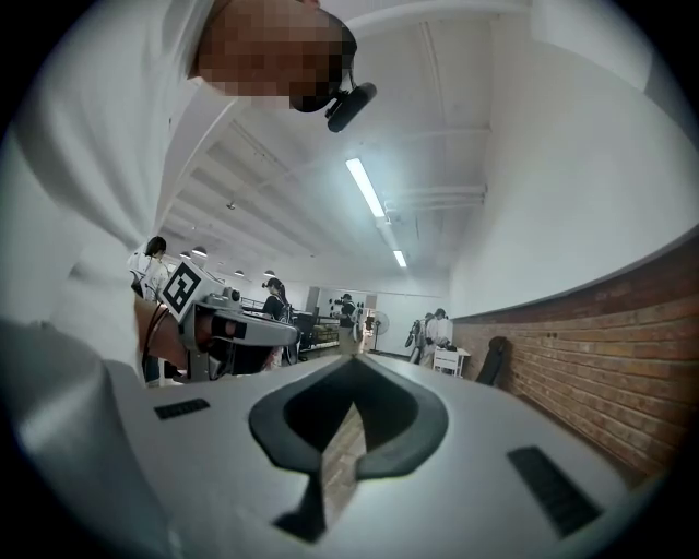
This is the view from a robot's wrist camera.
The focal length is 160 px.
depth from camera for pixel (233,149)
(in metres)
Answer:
2.018 metres
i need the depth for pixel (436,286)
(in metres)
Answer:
4.925 metres
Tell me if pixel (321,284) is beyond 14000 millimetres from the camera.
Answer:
no
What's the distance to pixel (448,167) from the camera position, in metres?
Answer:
1.719 metres
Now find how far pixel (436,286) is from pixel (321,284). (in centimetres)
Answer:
381.3 centimetres
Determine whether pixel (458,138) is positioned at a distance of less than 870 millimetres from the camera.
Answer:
no
